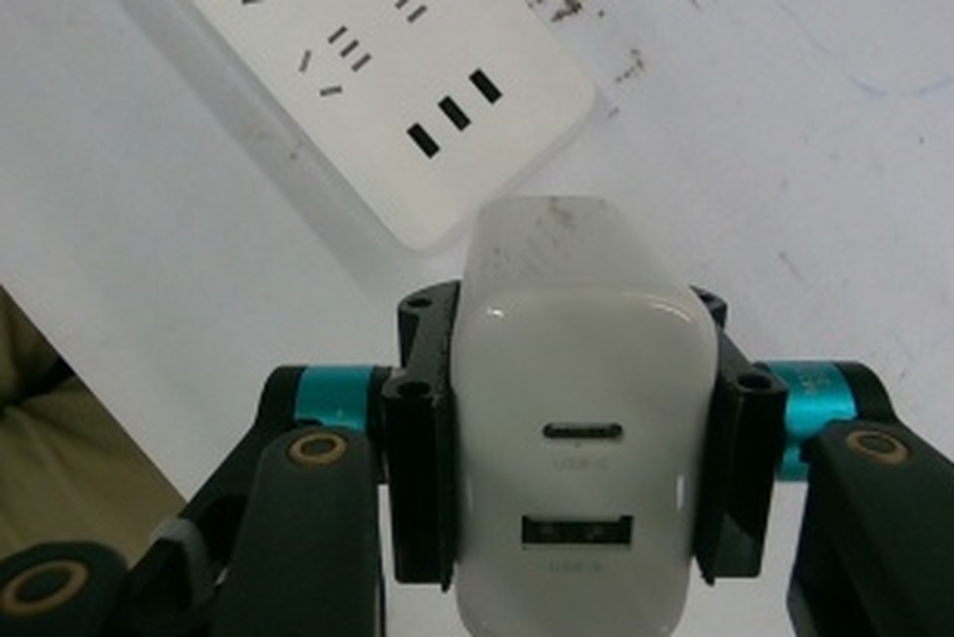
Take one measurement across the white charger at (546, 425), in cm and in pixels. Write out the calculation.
Actual size: about 2.9 cm
Edges: (458, 425), (706, 425)
Apparent size = 706 - 458 = 248 px
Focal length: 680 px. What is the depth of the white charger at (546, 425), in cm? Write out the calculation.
Depth = focal length * actual size / apparent size = 680 * 2.9 / 248 = 8.0 cm
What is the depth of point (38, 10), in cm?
26.1
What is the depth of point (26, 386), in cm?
44.1
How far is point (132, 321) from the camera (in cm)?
26.2
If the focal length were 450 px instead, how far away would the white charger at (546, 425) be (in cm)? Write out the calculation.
Depth = focal length * actual size / apparent size = 450 * 2.9 / 248 = 5.3 cm
